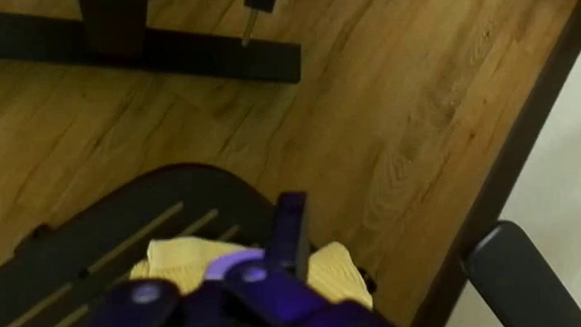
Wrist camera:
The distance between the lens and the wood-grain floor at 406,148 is 119.8 cm.
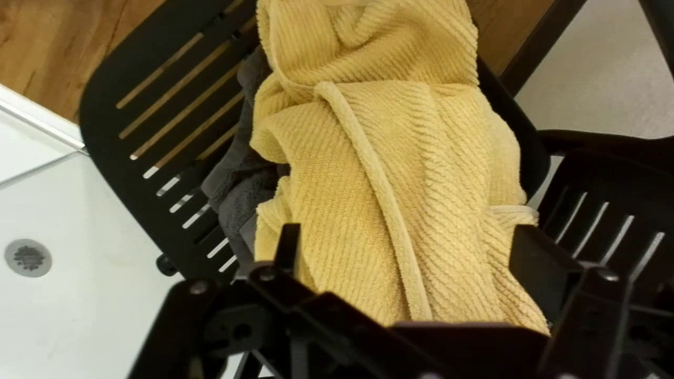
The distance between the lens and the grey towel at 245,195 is 44.7 cm.
